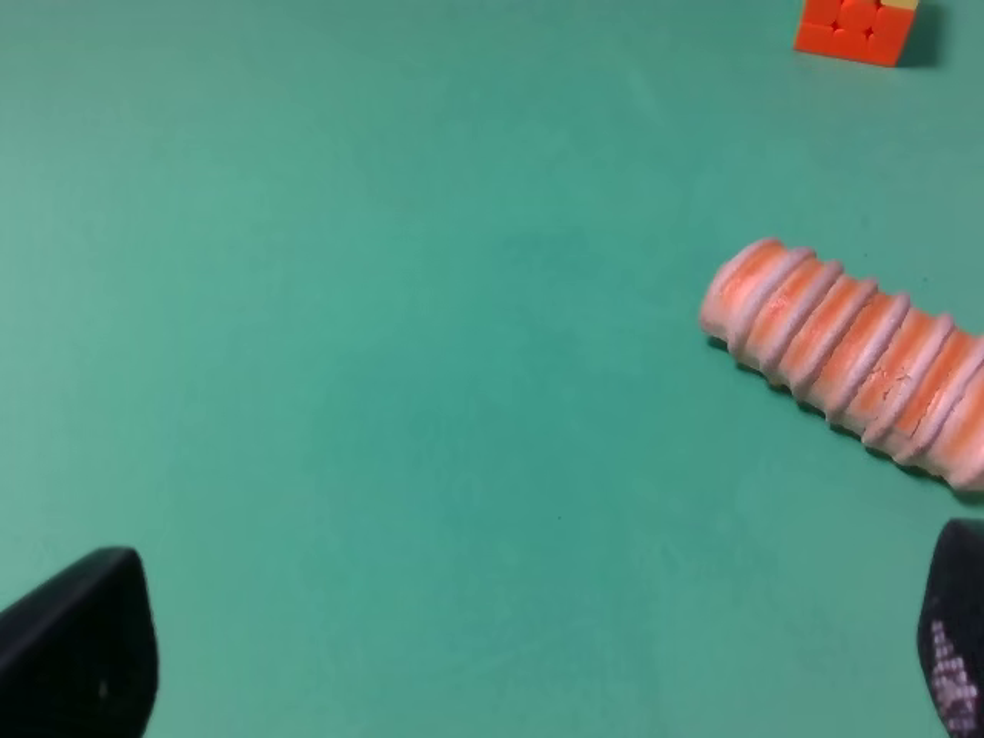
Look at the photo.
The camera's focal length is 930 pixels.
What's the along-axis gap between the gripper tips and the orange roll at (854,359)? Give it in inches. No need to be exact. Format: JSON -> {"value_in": 9}
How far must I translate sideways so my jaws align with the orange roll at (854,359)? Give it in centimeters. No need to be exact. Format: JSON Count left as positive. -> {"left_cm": -14}
